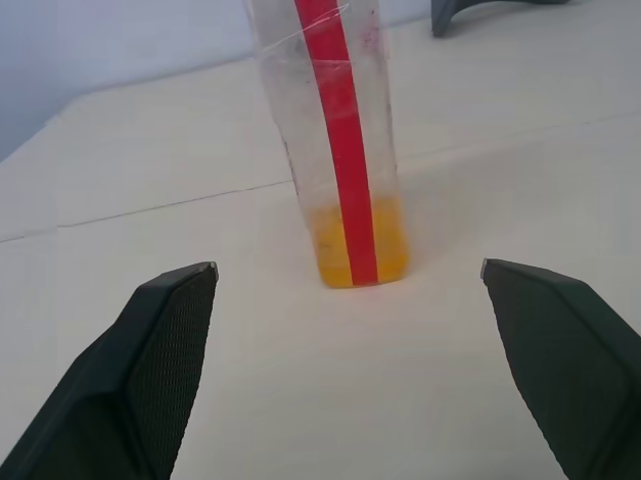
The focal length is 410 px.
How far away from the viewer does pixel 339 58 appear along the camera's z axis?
0.470 ft

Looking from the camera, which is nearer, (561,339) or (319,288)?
(561,339)

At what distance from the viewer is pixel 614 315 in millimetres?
67

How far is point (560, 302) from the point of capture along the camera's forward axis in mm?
71

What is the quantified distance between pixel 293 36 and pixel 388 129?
0.053m

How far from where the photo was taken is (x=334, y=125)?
157mm

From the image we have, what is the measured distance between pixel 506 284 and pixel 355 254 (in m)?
0.103

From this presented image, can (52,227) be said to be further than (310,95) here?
Yes

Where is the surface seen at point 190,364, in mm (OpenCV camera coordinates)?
(-26, 25, 80)

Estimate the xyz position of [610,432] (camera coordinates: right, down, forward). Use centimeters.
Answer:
(4.4, 3.0, 6.0)

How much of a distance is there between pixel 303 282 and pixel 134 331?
14.5 centimetres

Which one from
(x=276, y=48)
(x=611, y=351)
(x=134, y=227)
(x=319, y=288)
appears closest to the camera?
(x=611, y=351)

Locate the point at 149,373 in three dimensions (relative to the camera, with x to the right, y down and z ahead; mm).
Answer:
(-27, 21, 63)

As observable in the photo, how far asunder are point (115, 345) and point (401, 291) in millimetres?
145

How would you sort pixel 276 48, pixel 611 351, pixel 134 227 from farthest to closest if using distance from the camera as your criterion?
1. pixel 134 227
2. pixel 276 48
3. pixel 611 351

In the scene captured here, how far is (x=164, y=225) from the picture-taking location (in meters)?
0.282

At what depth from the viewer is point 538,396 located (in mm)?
77

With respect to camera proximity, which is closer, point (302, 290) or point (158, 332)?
point (158, 332)

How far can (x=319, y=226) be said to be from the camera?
7.38 inches

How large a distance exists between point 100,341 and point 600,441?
8.2 centimetres

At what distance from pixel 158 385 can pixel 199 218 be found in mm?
224

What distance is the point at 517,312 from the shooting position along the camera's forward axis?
0.282 ft

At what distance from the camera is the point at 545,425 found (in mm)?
76
